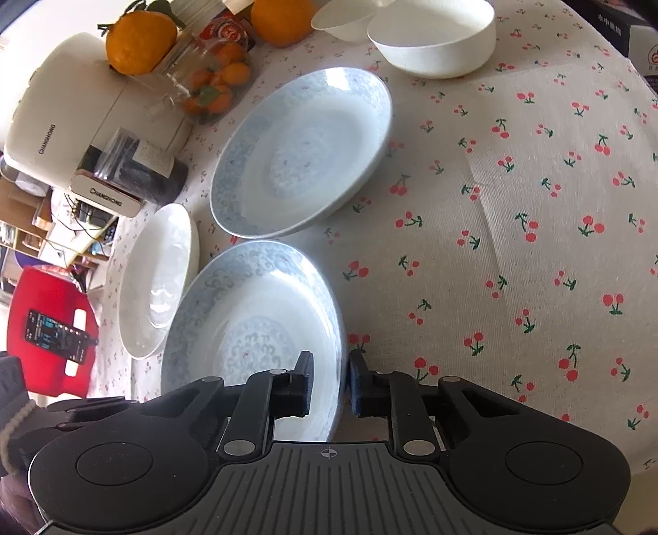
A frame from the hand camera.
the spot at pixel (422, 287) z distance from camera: 170 millimeters
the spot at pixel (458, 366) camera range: 147 millimeters
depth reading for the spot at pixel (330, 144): 232 millimeters
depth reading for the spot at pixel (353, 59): 265 millimeters
